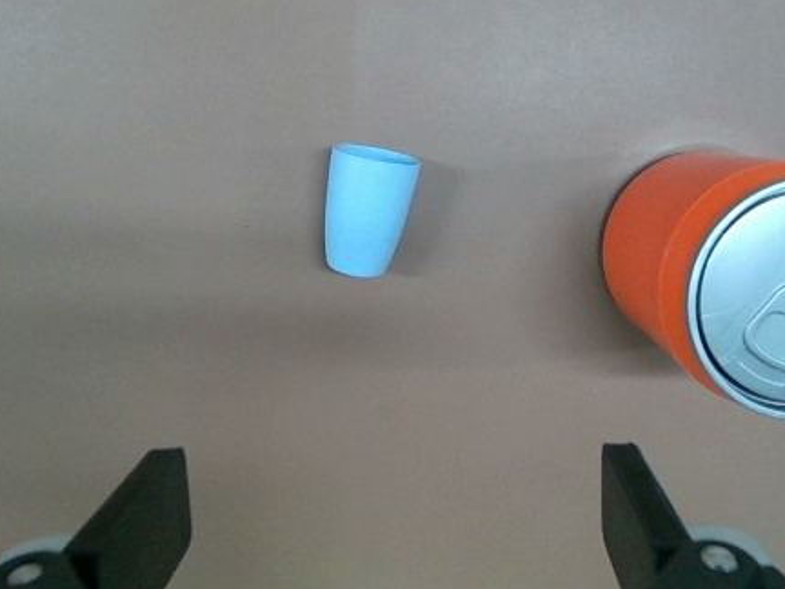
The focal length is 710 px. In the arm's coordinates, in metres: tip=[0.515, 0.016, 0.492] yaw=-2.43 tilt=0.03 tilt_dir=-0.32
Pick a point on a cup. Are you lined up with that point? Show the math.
Cup: pixel (371, 179)
Spot straight below the gripper: (433, 215)
Offset right in the picture ~ -0.050 m
Offset up in the picture ~ 0.039 m
Picture right, in the arm's axes = (cos(yaw), sin(yaw)) = (cos(-2.43), sin(-2.43)) = (-0.757, -0.653)
Picture up, in the arm's axes = (-sin(yaw), cos(yaw)) = (0.653, -0.757)
Move = offset right * picture right + offset up * picture up = -0.050 * (-0.757, -0.653) + 0.039 * (0.653, -0.757) = (0.063, 0.003) m
Target = tip + move = (0.515, 0.016) + (0.063, 0.003) = (0.578, 0.019) m
Distance to move = sqrt(0.063**2 + 0.003**2) = 0.063 m
Lined up (within 0.02 m)? 0.063 >= 0.02, so no
